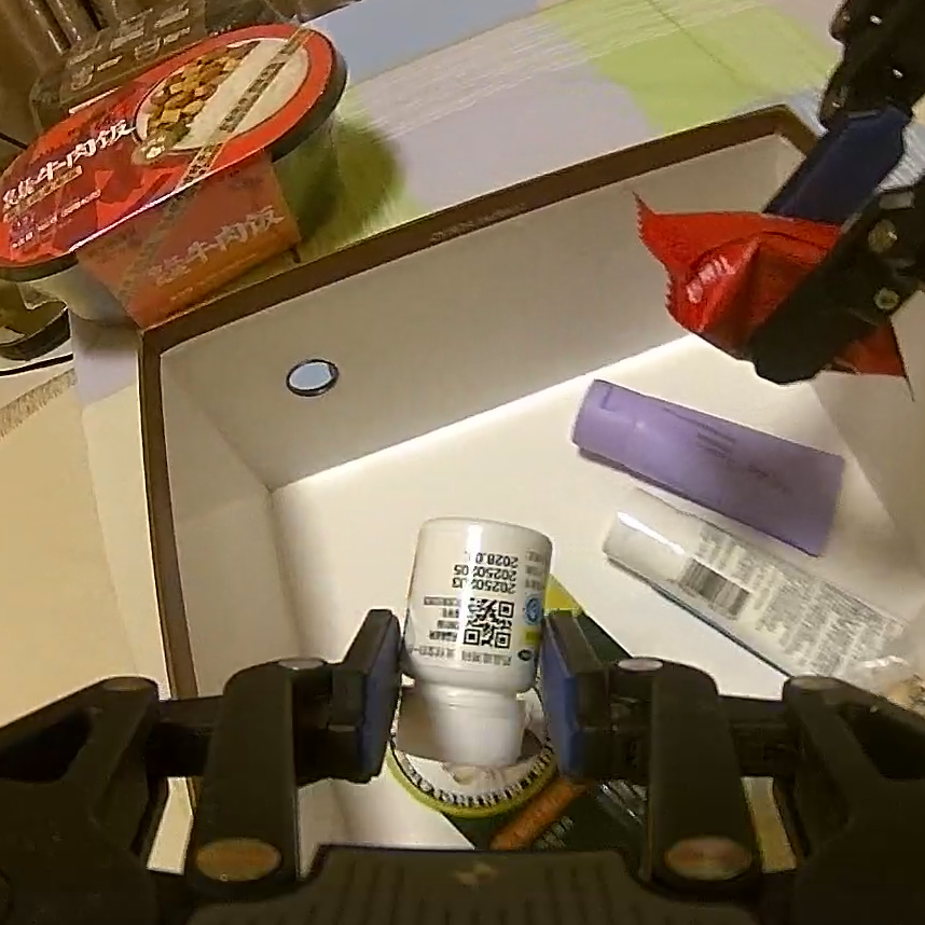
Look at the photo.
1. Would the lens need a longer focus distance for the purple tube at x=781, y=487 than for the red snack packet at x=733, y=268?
Yes.
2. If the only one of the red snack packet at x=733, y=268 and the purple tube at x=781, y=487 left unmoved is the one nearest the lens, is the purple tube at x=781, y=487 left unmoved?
No.
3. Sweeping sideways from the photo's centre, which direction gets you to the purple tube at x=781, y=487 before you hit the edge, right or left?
Right.
